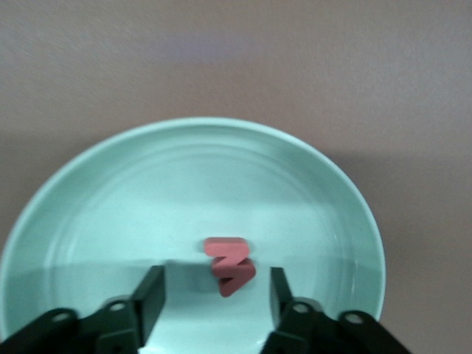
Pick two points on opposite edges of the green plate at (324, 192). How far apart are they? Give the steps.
Actual size ≈ 18.0 cm
Opposite edges: (9, 235), (379, 235)
Size in the image = 379 − 9 = 370 px
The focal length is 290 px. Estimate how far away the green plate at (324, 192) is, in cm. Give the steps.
Depth = focal length × actual size ÷ size in the image = 290 × 18.0 ÷ 370 = 14.1 cm
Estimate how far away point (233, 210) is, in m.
0.16
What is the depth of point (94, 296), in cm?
15.7
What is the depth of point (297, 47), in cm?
15.3
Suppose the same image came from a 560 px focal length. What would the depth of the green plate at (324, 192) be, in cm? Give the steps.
Depth = focal length × actual size ÷ size in the image = 560 × 18.0 ÷ 370 = 27.2 cm
